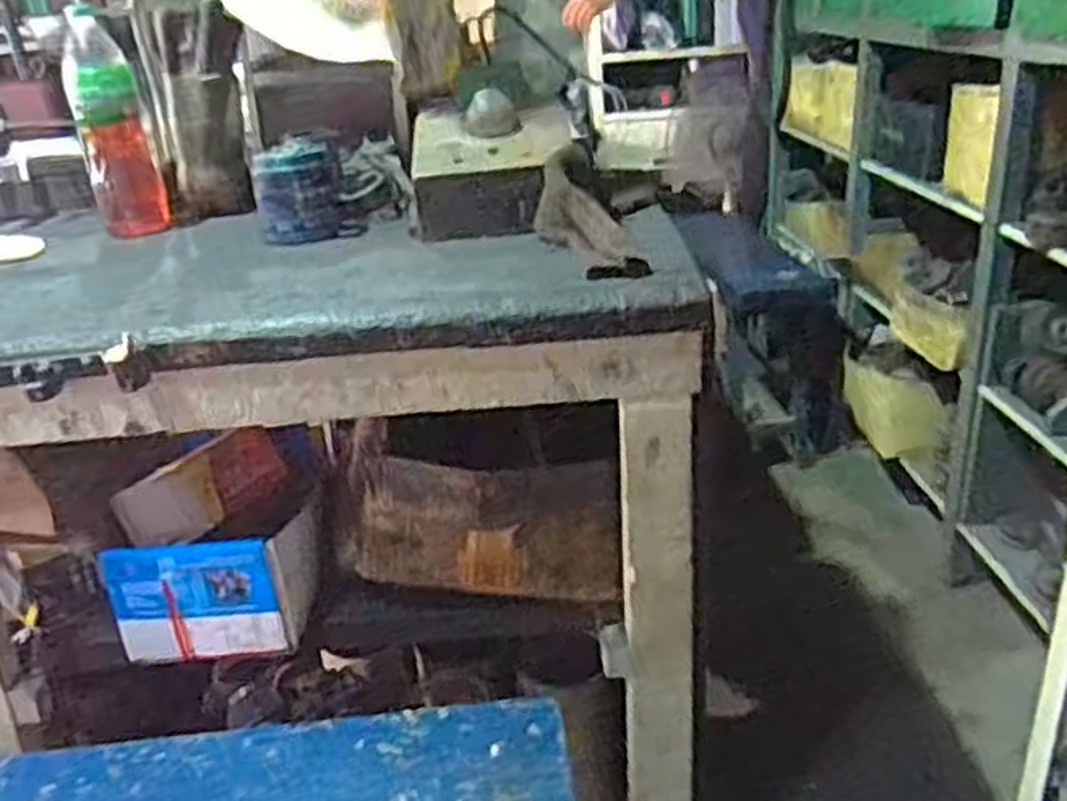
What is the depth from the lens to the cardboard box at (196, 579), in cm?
108.5
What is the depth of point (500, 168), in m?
1.03
